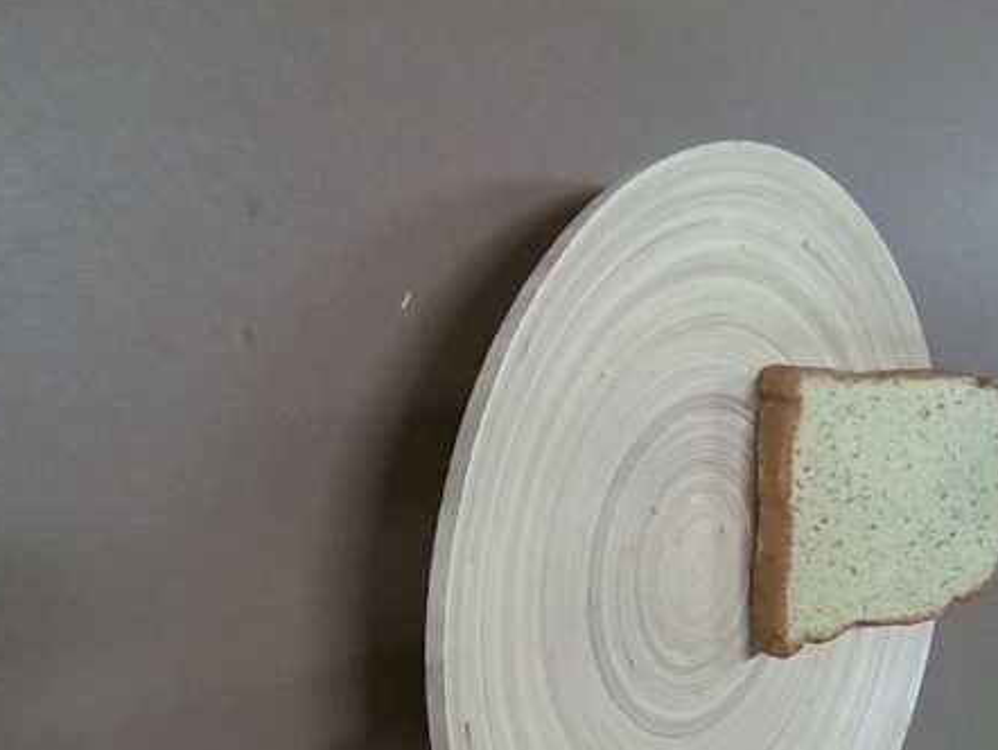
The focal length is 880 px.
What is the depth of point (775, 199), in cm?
30.5
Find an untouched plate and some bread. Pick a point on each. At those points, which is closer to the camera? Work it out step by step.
Untouched plate: at (606, 712), depth ~ 30.0 cm
Bread: at (888, 473), depth ~ 35.7 cm
Comparison: 30.0 < 35.7
Answer: untouched plate
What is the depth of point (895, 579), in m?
0.37
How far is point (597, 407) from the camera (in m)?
0.28
